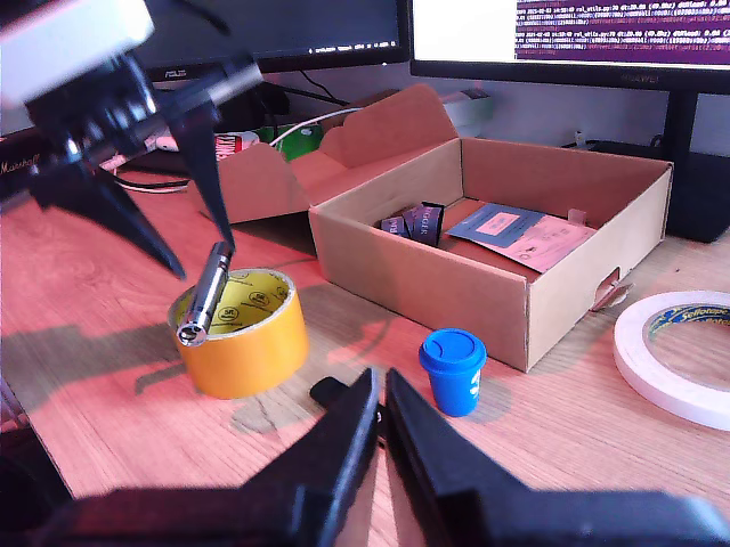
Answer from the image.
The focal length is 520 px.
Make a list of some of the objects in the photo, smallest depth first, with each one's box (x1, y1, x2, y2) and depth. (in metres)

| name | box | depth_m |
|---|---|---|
| white tape roll | [614, 291, 730, 431] | 0.265 |
| small blue cup | [419, 328, 487, 417] | 0.278 |
| yellow tape roll | [168, 269, 309, 399] | 0.320 |
| computer monitor | [409, 0, 730, 240] | 0.403 |
| dark small packet | [411, 202, 445, 247] | 0.451 |
| dark small packet | [381, 217, 409, 238] | 0.458 |
| dark small packet | [402, 206, 420, 238] | 0.460 |
| open cardboard box | [219, 84, 672, 372] | 0.585 |
| computer monitor | [137, 0, 409, 82] | 0.663 |

